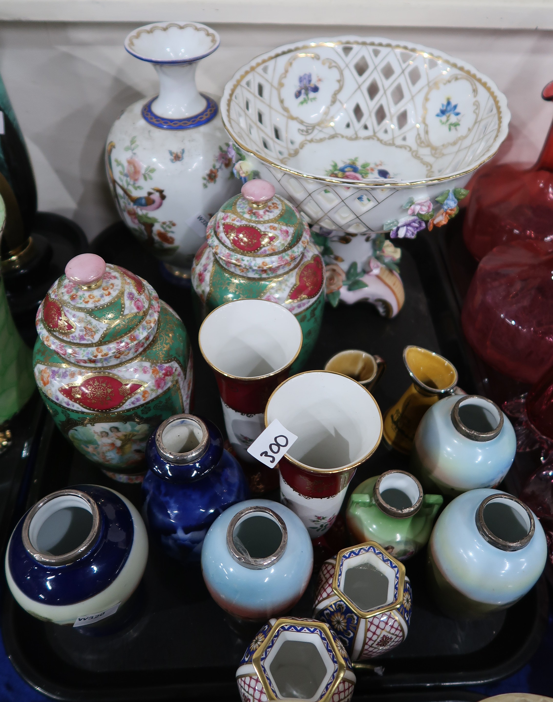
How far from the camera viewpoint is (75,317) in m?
0.61

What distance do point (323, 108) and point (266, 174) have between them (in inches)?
11.1

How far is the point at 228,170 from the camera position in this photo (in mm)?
922

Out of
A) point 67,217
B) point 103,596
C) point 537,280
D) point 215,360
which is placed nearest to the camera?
point 103,596

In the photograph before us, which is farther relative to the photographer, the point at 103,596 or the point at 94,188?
the point at 94,188

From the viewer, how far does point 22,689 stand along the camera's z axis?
69 centimetres

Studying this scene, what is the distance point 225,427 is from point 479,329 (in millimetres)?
477

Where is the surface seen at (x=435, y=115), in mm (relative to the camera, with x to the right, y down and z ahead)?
(287, -426, 953)

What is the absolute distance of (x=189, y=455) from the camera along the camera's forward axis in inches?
23.9

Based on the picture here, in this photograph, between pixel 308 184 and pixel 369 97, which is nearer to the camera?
pixel 308 184

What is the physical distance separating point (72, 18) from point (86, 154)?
294mm

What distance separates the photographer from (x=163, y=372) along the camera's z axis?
2.23 feet

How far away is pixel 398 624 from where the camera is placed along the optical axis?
1.90ft

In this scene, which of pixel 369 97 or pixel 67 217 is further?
pixel 67 217

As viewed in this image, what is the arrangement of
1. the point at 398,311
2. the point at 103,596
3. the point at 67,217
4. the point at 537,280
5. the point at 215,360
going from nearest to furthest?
the point at 103,596
the point at 215,360
the point at 537,280
the point at 398,311
the point at 67,217

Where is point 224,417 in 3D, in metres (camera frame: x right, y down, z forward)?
(-0.08, 0.10, 0.80)

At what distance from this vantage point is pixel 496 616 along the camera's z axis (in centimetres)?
75

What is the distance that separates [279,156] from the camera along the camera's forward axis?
95cm

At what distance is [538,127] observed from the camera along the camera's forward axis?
46.6 inches

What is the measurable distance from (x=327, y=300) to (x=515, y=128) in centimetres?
59

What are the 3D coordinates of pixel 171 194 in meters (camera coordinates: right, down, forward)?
(-0.18, -0.27, 0.90)

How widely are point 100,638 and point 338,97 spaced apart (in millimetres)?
978

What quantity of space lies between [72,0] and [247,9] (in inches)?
12.0
